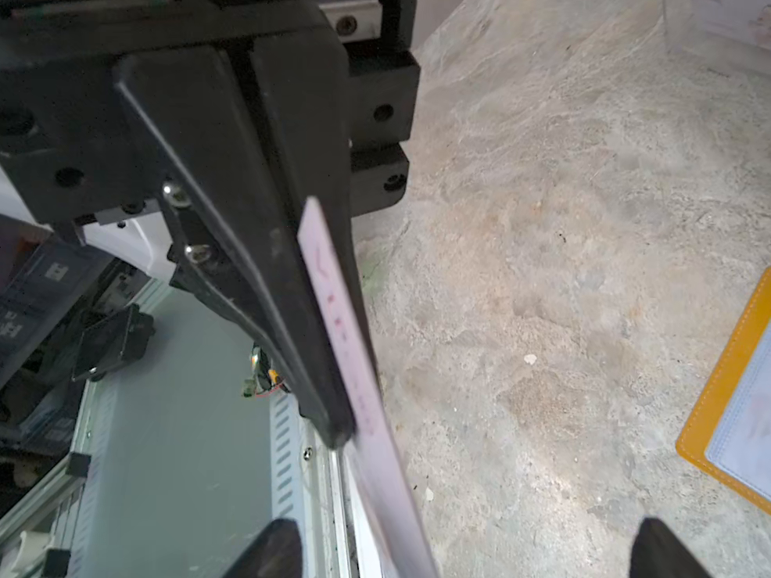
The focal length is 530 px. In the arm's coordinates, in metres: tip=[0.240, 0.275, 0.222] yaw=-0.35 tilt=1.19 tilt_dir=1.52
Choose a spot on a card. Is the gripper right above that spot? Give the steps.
Card: pixel (406, 517)
Spot straight below the gripper: (449, 551)
Offset right in the picture: about -0.004 m
Offset up in the picture: about 0.005 m
Picture right, in the arm's axes = (cos(yaw), sin(yaw)) = (cos(-0.35), sin(-0.35)) = (0.939, -0.343)
Picture up, in the arm's axes = (-sin(yaw), cos(yaw)) = (0.343, 0.939)
Move = offset right * picture right + offset up * picture up = -0.004 * (0.939, -0.343) + 0.005 * (0.343, 0.939) = (-0.002, 0.006) m
New position = tip + move = (0.240, 0.275) + (-0.002, 0.006) = (0.238, 0.281) m
Distance to move = sqrt((-0.002)^2 + 0.006^2) = 0.006 m
Lined up (within 0.02 m)? 0.006 < 0.02, so yes
